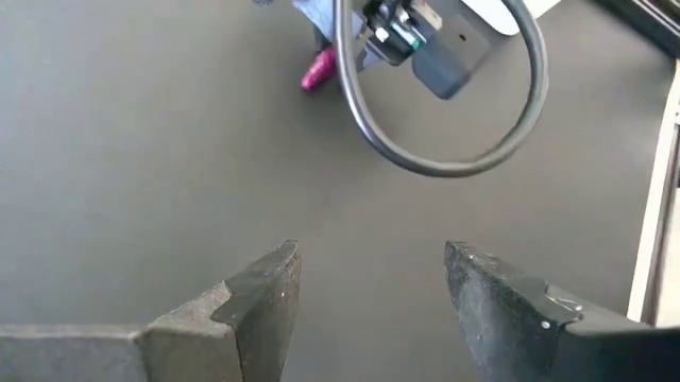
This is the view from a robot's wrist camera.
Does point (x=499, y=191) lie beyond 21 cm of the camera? yep
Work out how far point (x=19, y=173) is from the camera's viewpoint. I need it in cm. Maybe 22.7 cm.
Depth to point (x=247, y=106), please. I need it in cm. It's 28.1 cm away.
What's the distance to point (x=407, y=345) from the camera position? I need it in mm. Maybe 271 mm.
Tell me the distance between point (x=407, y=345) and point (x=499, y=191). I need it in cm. That's roughly 17.0 cm.
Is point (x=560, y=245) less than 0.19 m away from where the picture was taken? nope
